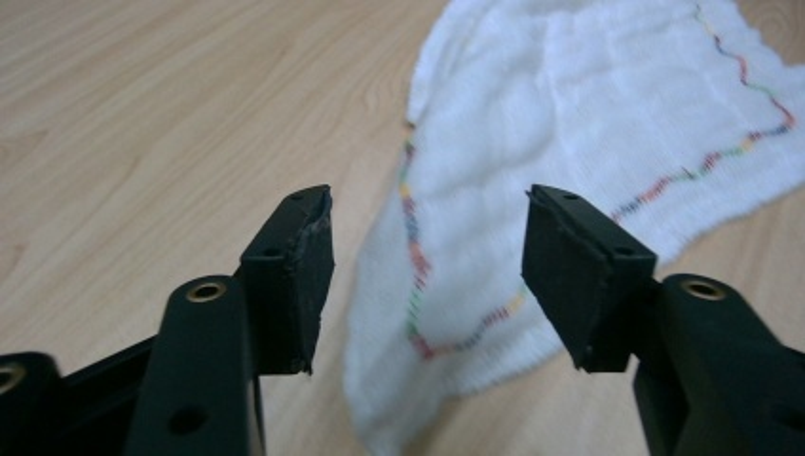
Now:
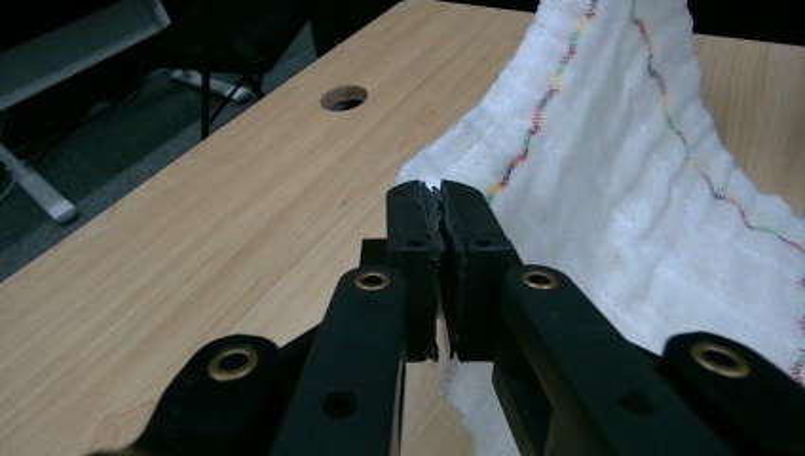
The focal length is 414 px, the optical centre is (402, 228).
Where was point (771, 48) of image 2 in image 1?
out of view
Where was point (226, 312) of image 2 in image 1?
[133, 67]
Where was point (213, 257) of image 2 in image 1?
[126, 23]
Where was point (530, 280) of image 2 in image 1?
on the gripper
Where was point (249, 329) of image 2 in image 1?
[154, 81]
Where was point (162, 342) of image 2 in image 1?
[62, 88]
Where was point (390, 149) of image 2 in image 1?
out of view
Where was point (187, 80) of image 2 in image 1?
out of view
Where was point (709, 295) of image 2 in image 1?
[613, 65]
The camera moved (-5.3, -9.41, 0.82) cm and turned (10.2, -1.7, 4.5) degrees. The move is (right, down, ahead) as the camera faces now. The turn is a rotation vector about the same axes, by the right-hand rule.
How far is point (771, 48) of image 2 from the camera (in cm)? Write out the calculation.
In image 1: out of view, so can't triangulate
Depth by eye ≈ 40.2 cm
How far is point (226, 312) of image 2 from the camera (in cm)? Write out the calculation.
In image 1: (133, 67)
Lens distortion: small
Corrected for the turn = (133, 67) rotated by (-10.2, 1.7, -4.5) degrees = (154, 169)
Shift in y = 169 - 312 = -143 px
Pixels from centre = 169 - 228 = -59 px
Depth = (focal length · move down - pixels from centre · move ahead) / shift = (414 · (-9.41) - (-59) · 0.82) / (-143) = (-3895.74 - (-48.38)) / (-143) = -3847.36 / (-143) = 26.9 cm
